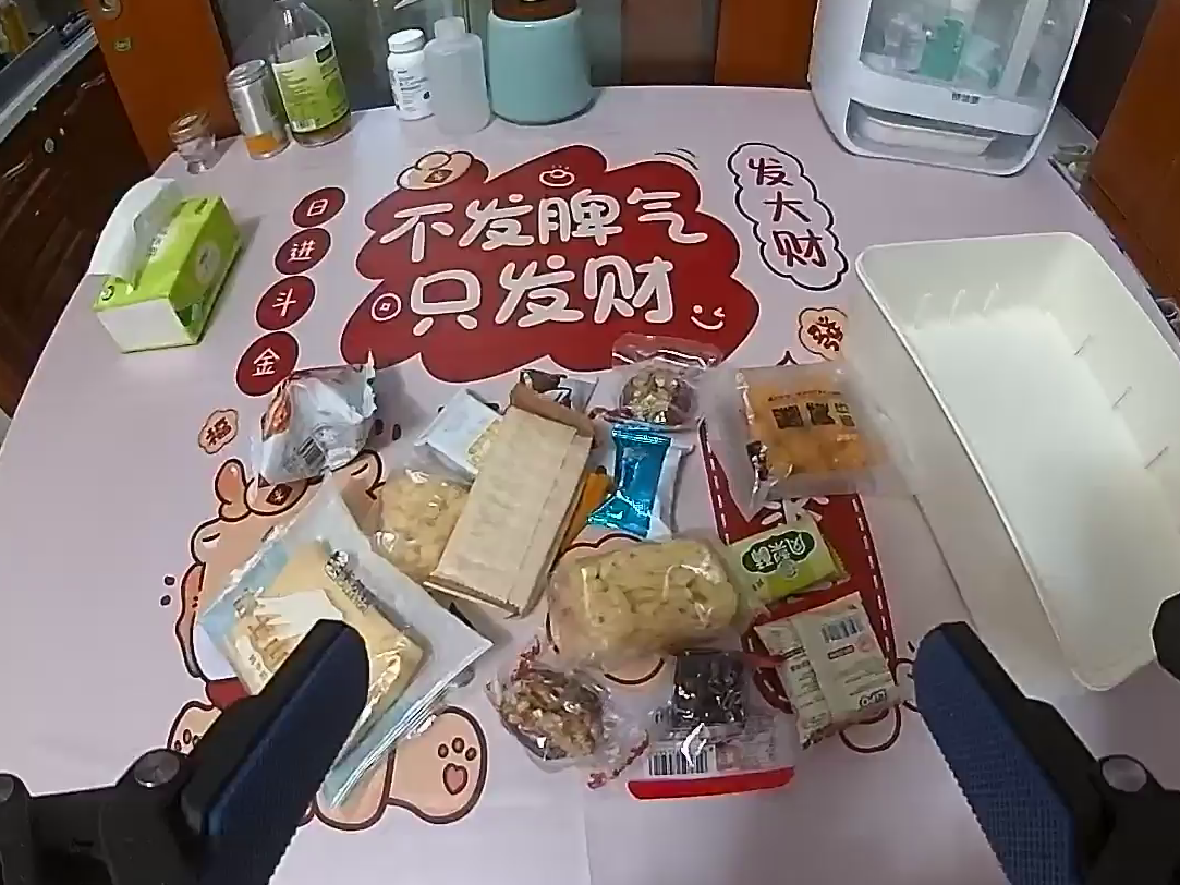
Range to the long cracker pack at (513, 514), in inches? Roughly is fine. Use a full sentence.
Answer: The distance between the lens and the long cracker pack at (513, 514) is 15 in.
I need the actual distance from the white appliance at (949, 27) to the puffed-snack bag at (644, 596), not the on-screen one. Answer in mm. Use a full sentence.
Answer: Measured point to point, the white appliance at (949, 27) and the puffed-snack bag at (644, 596) are 620 mm apart.
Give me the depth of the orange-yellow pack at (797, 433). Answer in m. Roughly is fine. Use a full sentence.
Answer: Along the camera's viewing axis, the orange-yellow pack at (797, 433) is 0.40 m out.
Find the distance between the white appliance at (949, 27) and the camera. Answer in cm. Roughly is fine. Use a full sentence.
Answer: Relative to the camera, the white appliance at (949, 27) sits at a depth of 53 cm.
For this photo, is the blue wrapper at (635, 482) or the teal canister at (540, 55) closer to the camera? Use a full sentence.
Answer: Between the teal canister at (540, 55) and the blue wrapper at (635, 482), the nearer to the camera turns out to be the blue wrapper.
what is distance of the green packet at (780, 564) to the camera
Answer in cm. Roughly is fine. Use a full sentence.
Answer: The green packet at (780, 564) sits 38 cm from the camera.
